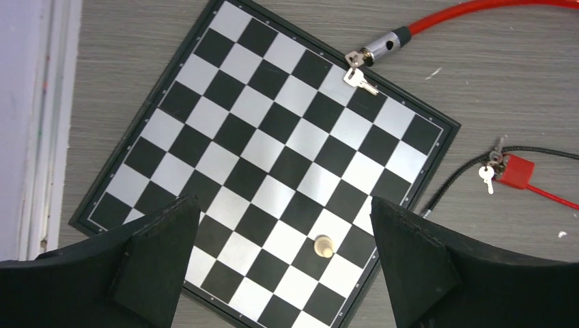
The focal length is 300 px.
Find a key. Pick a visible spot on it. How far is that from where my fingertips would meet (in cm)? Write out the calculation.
Where the fingertips would meet: pixel (283, 201), depth ≈ 14.9 cm
Key: pixel (354, 78), depth ≈ 32.4 cm
Ahead = object depth - fingertip depth = 32.4 - 14.9 = 17.5 cm
Right of the fingertips ≈ 7.5 cm
Down from the fingertips ≈ -11.3 cm
Straight-line distance = sqrt(ahead^2 + right^2 + down^2) = sqrt(17.5^2 + 7.5^2 + (-11.3)^2) = 22.1 cm
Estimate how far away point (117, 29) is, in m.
0.35
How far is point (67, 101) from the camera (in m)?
0.34
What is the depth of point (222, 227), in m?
0.32
